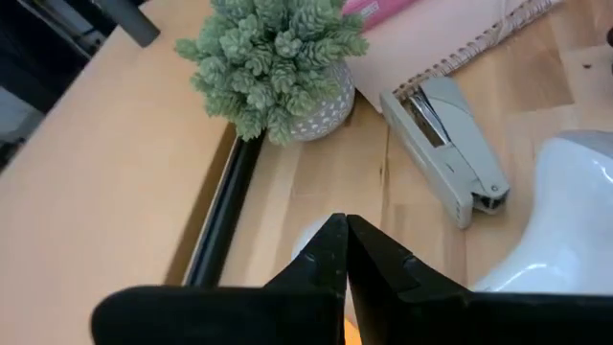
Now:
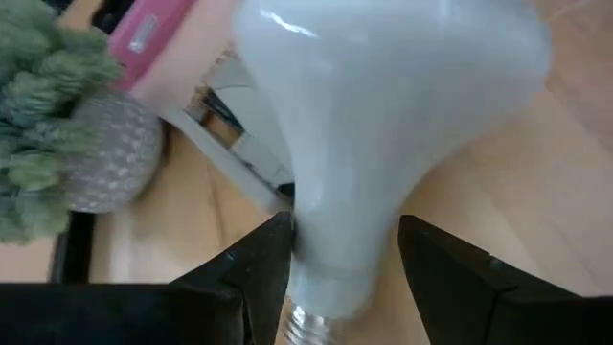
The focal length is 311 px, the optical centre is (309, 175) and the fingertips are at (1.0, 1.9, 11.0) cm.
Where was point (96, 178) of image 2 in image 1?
[309, 118]
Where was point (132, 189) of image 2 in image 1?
[320, 134]
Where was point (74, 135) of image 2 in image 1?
[327, 88]
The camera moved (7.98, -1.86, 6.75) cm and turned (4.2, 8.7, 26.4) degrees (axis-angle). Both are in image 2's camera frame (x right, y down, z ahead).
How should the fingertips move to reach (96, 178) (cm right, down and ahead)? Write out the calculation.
Same point in image 1: (309, 118)
Lens distortion: small
With the camera's turn undone = (309, 118) rotated by (-4.2, -8.7, -26.4) degrees = (243, 157)
Shift in x = 243 - 96 = 147 px
Pixels from centre = 243 - 309 = -66 px
Depth = (focal length * move right - pixels from centre * move ahead) / shift = (311 * 7.98 - (-66) * 6.75) / 147 = (2481.78 - (-445.5)) / 147 = 2927.28 / 147 = 19.9 cm
Right of the camera ≈ -13.8 cm
Down from the camera ≈ 0.2 cm
Offset = (right, down, depth) - fingertips = (-13.8, 0.2, 19.9) - (1.0, 1.9, 11.0) = (-14.8, -1.7, 8.9) cm
Would closing now pinch that exact spot? no
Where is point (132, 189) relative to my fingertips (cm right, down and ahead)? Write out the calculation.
Same point in image 1: (320, 134)
Lens distortion: small
With the camera's turn undone = (320, 134) rotated by (-4.2, -8.7, -26.4) degrees = (260, 166)
Shift in x = 260 - 132 = 128 px
Pixels from centre = 260 - 309 = -49 px
Depth = (focal length * move right - pixels from centre * move ahead) / shift = (311 * 7.98 - (-49) * 6.75) / 128 = (2481.78 - (-330.75)) / 128 = 2812.53 / 128 = 22.0 cm
Right of the camera = (x - centre x) * depth / focal length = (132 - 309) * 22.0 / 311 = -12.5 cm
Down from the camera = (y - centre y) * depth / focal length = (189 - 175) * 22.0 / 311 = 1.0 cm
Offset = (right, down, depth) - fingertips = (-12.5, 1.0, 22.0) - (1.0, 1.9, 11.0) = (-13.5, -0.9, 11.0) cm
Would closing now pinch that exact spot? no
